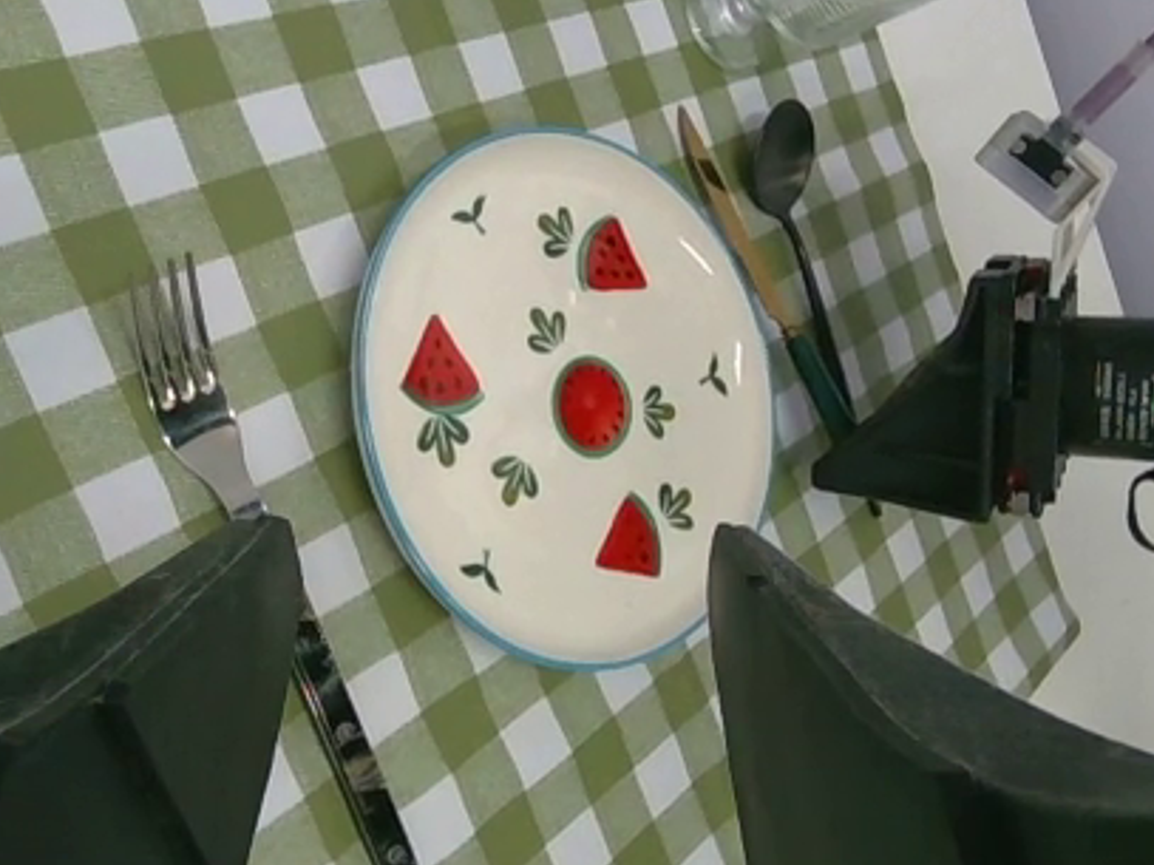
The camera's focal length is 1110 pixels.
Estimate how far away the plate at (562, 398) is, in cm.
42.2
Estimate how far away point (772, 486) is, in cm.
50.8
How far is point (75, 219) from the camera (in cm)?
33.0
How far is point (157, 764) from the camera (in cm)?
9.6
